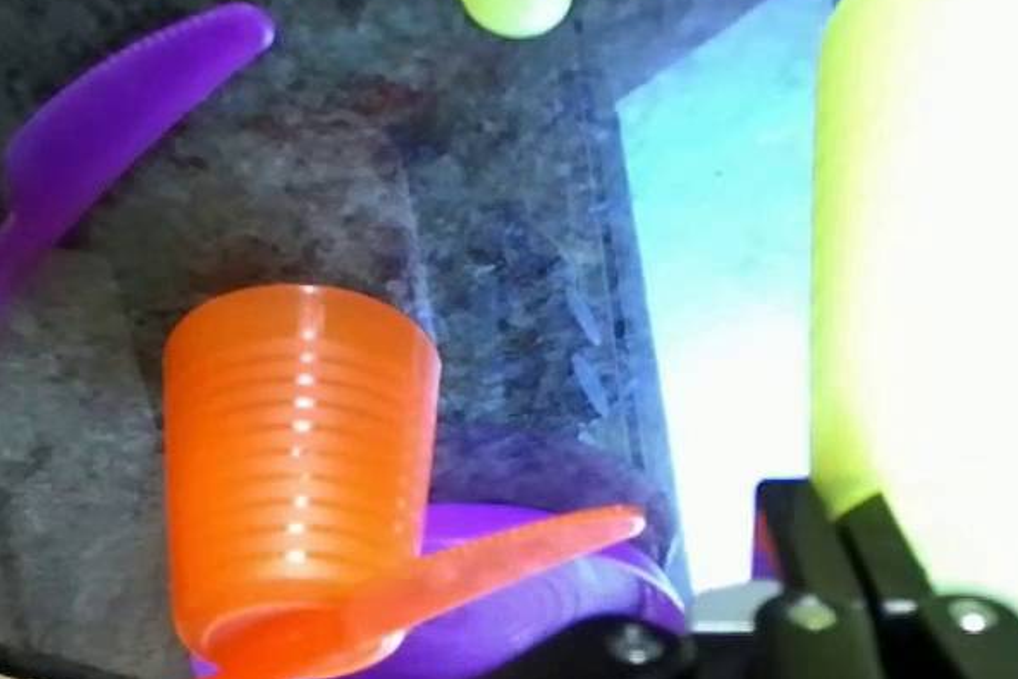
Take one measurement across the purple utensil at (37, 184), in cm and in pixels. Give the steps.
Real size ≈ 2.1 cm
Opposite edges: (5, 153), (76, 221)
Size in the image = sqrt((76 - 5)^2 + (221 - 153)^2) = 98 px
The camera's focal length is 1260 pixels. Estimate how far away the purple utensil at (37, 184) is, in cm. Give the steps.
Depth = focal length * real size / size in the image = 1260 * 2.1 / 98 = 27.0 cm
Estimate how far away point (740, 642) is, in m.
0.13
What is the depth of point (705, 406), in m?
0.40
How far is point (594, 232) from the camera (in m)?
0.32
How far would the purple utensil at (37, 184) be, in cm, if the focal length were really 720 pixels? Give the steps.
Depth = focal length * real size / size in the image = 720 * 2.1 / 98 = 15.4 cm
